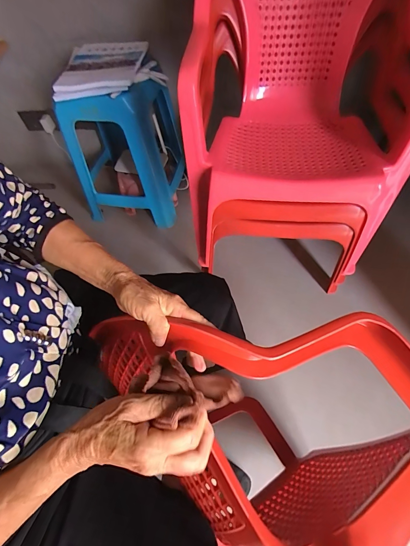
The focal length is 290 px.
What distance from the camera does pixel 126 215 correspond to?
3.879 feet

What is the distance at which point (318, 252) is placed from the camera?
3.267ft

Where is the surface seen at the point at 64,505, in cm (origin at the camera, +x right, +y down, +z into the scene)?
(-17.1, 28.4, 35.0)

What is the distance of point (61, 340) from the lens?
32.8cm

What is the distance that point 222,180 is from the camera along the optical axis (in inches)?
24.19

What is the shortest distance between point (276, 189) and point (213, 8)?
0.430 meters

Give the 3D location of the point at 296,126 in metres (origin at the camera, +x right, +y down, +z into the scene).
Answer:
(0.229, -0.365, 0.717)

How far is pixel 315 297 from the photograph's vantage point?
38.64 inches

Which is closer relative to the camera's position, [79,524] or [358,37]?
[79,524]

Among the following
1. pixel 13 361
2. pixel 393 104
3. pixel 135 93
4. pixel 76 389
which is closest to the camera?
pixel 13 361

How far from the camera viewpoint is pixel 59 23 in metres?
0.927

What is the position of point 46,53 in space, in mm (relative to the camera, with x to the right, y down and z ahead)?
(-564, -782, 1027)

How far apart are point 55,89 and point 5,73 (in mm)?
593

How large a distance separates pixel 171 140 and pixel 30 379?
1.086 m

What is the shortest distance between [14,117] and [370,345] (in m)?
1.572

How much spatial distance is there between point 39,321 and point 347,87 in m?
1.020

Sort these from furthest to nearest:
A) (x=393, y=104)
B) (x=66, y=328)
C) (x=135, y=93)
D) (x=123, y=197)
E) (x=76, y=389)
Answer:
(x=123, y=197) > (x=135, y=93) > (x=393, y=104) > (x=76, y=389) > (x=66, y=328)

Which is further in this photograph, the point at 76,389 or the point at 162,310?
the point at 76,389

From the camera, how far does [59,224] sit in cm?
36.4

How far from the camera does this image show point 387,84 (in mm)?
599

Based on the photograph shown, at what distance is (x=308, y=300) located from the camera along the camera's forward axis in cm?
98.6

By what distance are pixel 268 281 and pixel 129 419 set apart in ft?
2.797

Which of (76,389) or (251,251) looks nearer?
(76,389)
